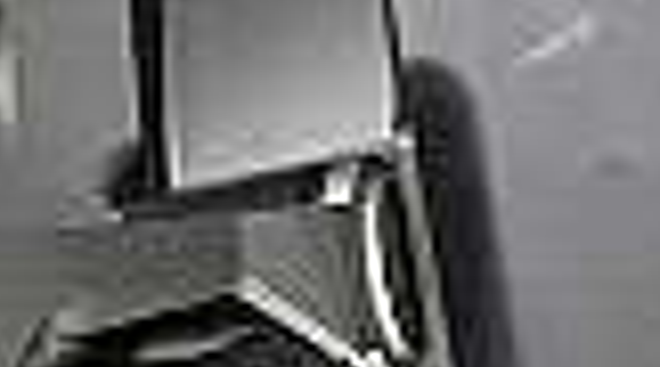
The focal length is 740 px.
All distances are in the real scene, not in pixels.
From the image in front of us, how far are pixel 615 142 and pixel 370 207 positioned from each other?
0.437ft

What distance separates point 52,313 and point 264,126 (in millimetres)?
344

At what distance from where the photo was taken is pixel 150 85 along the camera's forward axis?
1.789 feet

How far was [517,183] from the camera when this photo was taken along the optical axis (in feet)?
1.347

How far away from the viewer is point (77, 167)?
1.767ft

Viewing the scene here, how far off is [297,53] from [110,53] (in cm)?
14.2

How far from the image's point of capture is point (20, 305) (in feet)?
0.577

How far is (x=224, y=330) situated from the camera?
355 mm

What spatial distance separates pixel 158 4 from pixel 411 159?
28.1 centimetres

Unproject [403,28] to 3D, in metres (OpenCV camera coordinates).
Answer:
(0.041, -0.090, 0.451)

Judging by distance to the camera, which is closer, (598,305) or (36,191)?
(598,305)

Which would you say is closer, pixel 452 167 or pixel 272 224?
pixel 272 224

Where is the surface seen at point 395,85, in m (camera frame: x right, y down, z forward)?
(0.039, -0.060, 0.476)

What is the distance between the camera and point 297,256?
12.58 inches

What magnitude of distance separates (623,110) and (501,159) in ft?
0.204

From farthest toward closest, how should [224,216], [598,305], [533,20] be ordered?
1. [533,20]
2. [598,305]
3. [224,216]

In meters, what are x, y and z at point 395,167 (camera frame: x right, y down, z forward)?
(0.033, -0.008, 0.398)

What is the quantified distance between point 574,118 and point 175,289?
24.9cm

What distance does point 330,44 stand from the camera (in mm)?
514

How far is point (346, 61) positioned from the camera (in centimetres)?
50.5

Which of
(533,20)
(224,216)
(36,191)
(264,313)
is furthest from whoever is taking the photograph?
(36,191)

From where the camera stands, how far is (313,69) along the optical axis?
51.7 centimetres
